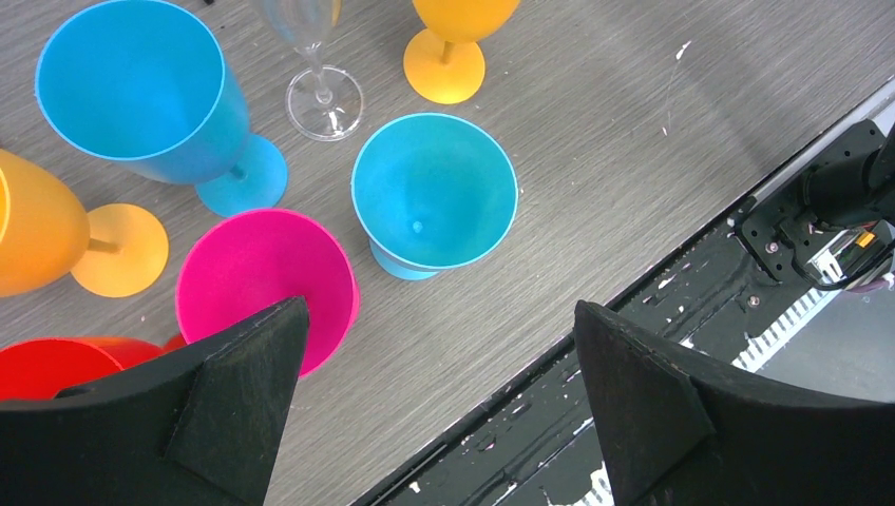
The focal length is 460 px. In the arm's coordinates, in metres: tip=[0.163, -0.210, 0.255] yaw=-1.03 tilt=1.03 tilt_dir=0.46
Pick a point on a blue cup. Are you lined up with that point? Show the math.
Blue cup: at (140, 100)
Going straight down, the gripper lands at: (400, 320)
Error right in the image ≈ -0.164 m
Error up in the image ≈ 0.130 m
Image right, in the arm's axes = (cos(yaw), sin(yaw)) = (cos(-1.03), sin(-1.03)) = (0.515, -0.857)
Image up, in the arm's axes = (-sin(yaw), cos(yaw)) = (0.857, 0.515)
Move = error right · image right + error up · image up = -0.164 · (0.515, -0.857) + 0.130 · (0.857, 0.515) = (0.027, 0.207) m
New position = tip + move = (0.163, -0.210) + (0.027, 0.207) = (0.190, -0.003) m
Distance to move = √(0.027² + 0.207²) = 0.209 m
Lined up (within 0.02 m)? 0.209 ≥ 0.02, so no
